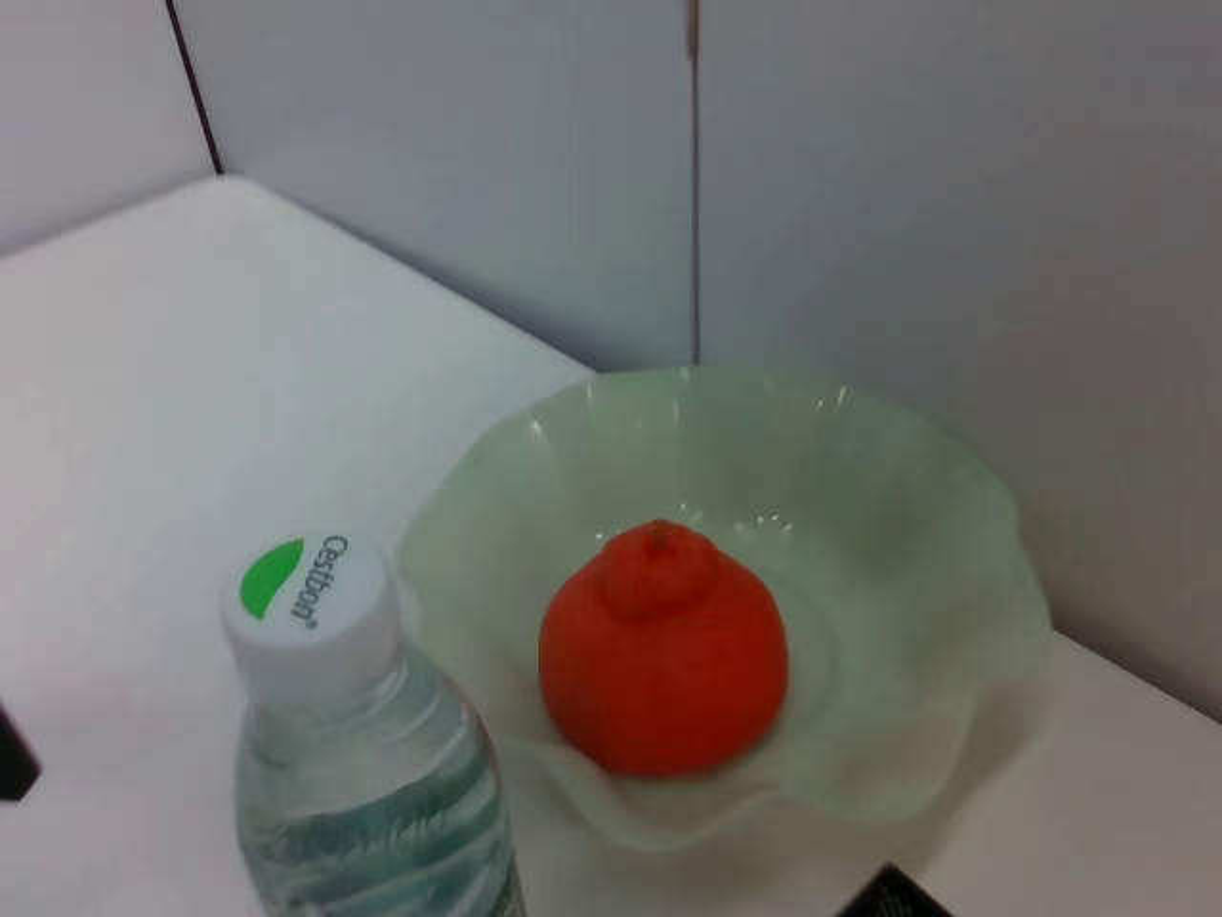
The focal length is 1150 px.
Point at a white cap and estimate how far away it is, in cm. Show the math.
Location: (312, 610)
Opposite edges: (233, 647), (396, 593)
Size in pixels = √((396 − 233)² + (647 − 593)²) = 172 px
Actual size ≈ 3.3 cm
Distance = focal length × actual size ÷ size in pixels = 1150 × 3.3 ÷ 172 = 22.1 cm
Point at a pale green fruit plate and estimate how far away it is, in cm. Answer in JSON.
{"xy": [875, 530], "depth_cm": 45.2}
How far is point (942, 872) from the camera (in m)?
0.365
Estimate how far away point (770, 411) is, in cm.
47.2
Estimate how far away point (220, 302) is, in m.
0.656
